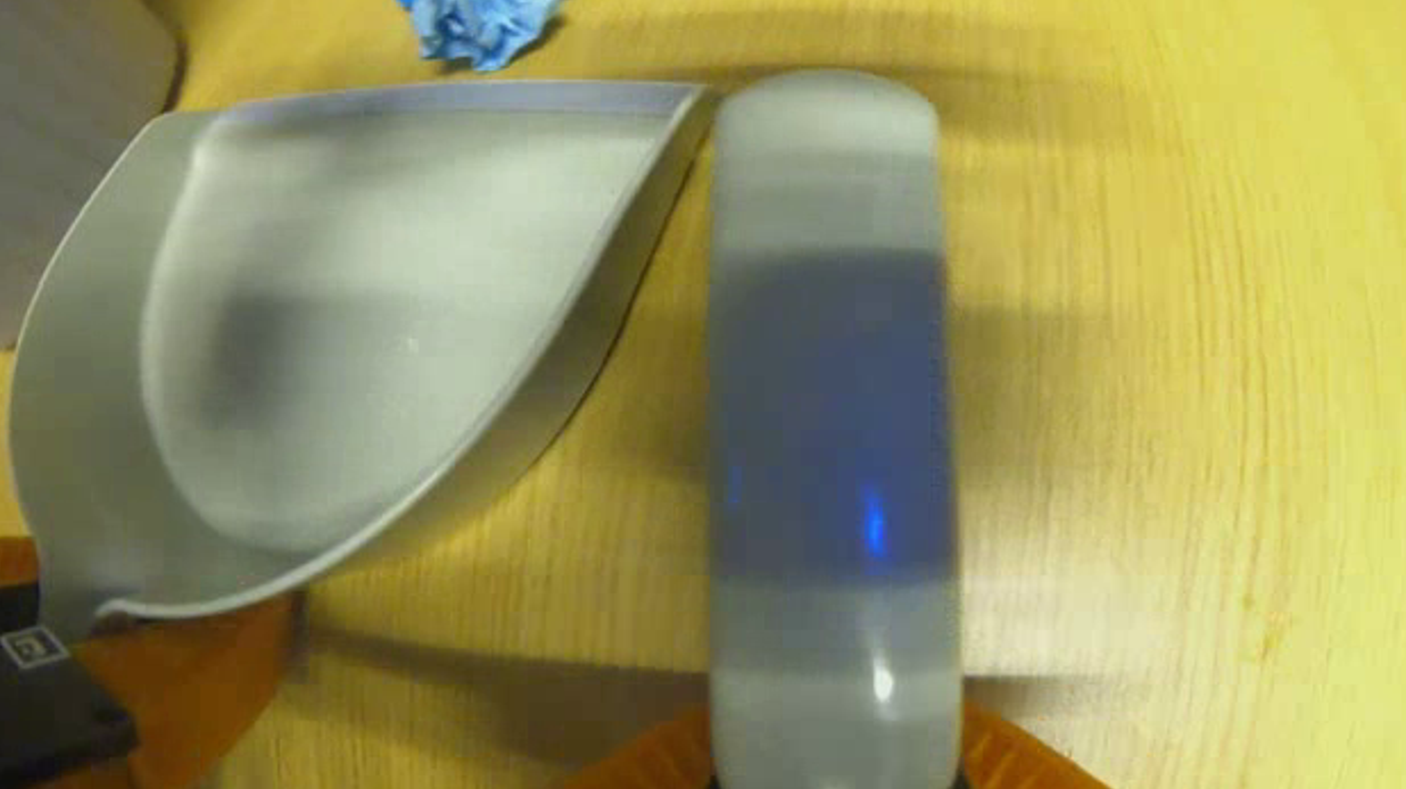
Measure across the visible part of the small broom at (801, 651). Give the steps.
Real size ≈ 3.5 cm
Edge pixels: (712, 652), (958, 650)
Size in the image = √((958 - 712)² + (652 - 650)²) = 246 px
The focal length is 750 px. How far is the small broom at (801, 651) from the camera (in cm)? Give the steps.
Depth = focal length · real size / size in the image = 750 · 3.5 / 246 = 10.7 cm
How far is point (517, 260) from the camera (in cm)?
17.0
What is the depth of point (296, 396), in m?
0.171
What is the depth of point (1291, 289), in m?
0.151
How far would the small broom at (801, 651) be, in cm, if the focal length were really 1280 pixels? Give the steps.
Depth = focal length · real size / size in the image = 1280 · 3.5 / 246 = 18.2 cm
